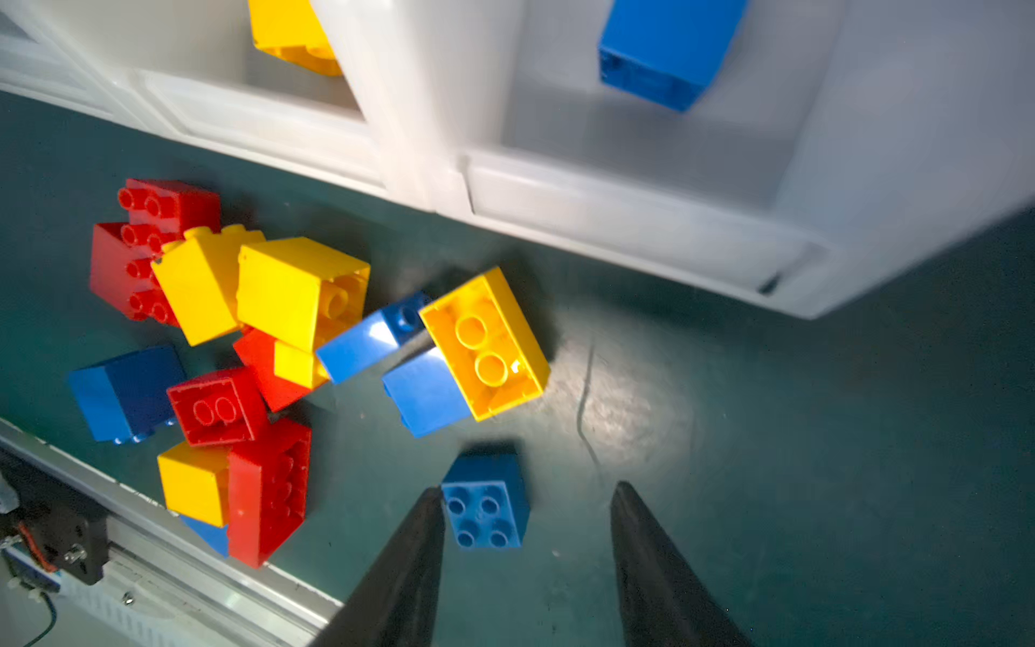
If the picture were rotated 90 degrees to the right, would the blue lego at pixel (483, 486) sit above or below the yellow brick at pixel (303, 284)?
below
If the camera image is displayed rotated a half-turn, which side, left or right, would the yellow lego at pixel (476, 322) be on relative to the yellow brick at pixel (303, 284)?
left
